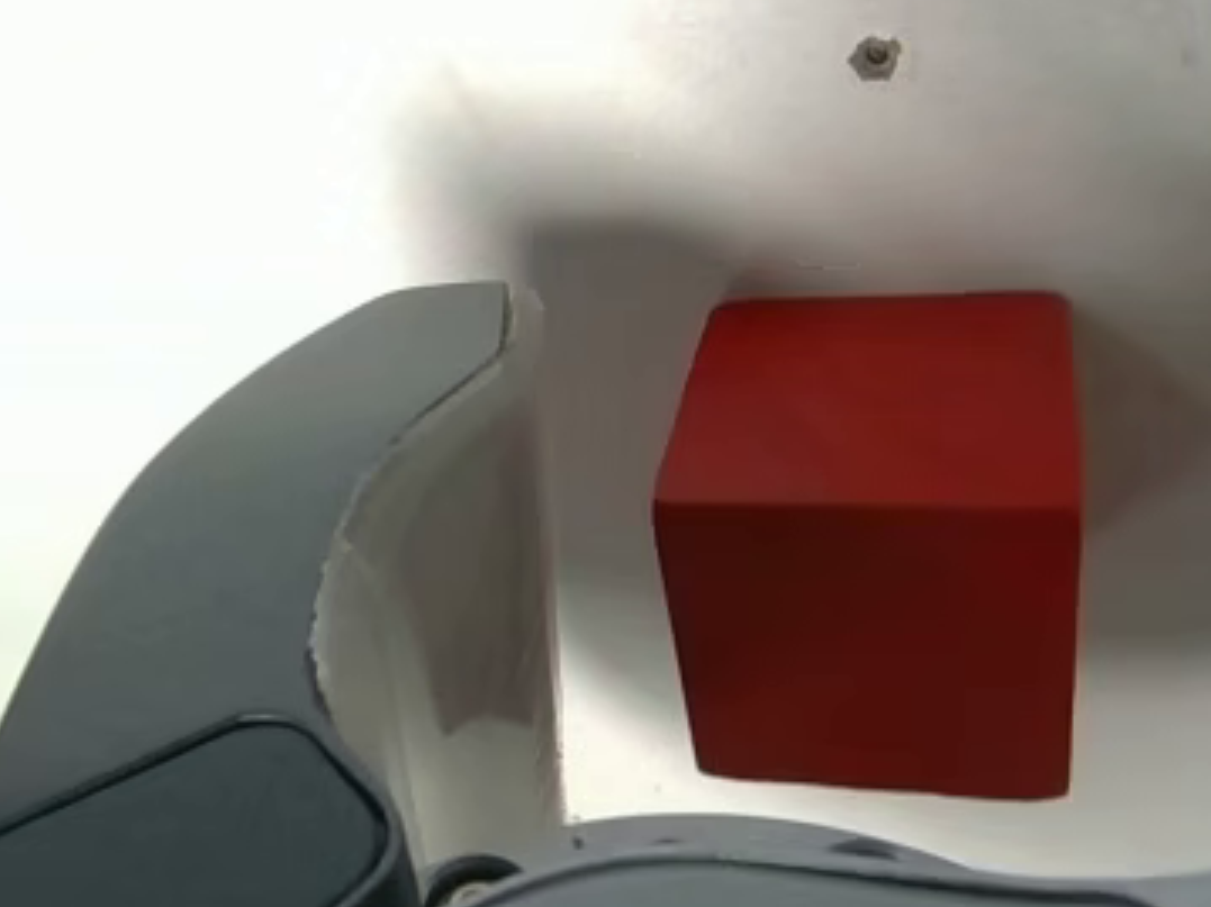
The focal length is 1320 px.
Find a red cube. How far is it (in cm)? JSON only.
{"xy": [871, 537], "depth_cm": 11.9}
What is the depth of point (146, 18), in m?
0.158
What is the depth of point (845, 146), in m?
0.144
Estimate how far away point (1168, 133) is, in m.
0.133
